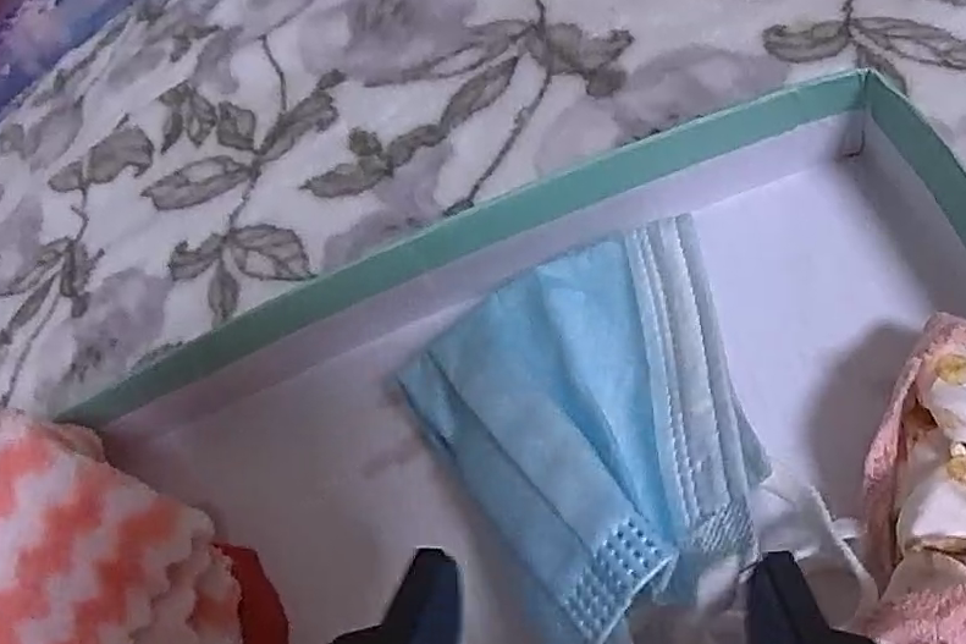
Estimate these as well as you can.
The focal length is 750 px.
> In a copy of this image mirrored top-to-bottom, is the sock at (83,573) to the left or right of the blue face mask?
Options: right | left
left
> Reading the objects left to right like words in a sentence, does the sock at (83,573) come before or after the blue face mask?
Options: before | after
before
